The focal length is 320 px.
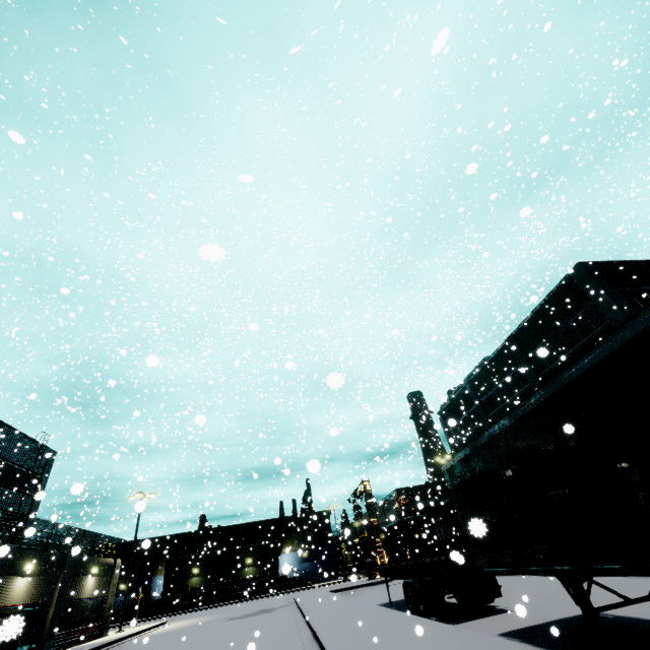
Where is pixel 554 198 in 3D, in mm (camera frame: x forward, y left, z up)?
(8031, -5660, 3125)

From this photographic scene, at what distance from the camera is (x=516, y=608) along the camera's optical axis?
547cm

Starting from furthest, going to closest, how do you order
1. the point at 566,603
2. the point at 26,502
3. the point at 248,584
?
the point at 248,584
the point at 26,502
the point at 566,603

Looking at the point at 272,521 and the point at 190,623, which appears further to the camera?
the point at 272,521

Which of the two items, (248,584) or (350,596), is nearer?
(350,596)

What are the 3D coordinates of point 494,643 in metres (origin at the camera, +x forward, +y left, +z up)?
(5.59, -2.91, -5.48)

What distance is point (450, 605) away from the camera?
1334 centimetres

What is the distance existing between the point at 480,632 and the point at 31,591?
23734 millimetres

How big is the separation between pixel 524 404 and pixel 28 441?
39.4 m

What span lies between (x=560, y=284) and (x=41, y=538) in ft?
258

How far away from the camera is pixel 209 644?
13.5 meters

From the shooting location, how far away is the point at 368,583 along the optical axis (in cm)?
2897

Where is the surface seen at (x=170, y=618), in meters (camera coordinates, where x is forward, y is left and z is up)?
(39.25, 18.71, -35.39)

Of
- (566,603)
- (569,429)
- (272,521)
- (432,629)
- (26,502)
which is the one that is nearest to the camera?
(569,429)

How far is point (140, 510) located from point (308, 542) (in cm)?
6615

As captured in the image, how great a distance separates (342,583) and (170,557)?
3247 centimetres

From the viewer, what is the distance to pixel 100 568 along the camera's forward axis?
25.2 m

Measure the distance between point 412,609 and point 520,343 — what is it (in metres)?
21.6

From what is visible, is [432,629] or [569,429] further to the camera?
[432,629]

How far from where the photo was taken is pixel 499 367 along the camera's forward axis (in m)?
29.6

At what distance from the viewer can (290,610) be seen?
68.3 feet

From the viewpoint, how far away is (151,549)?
5697 centimetres

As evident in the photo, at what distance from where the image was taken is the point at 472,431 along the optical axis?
34.1 m
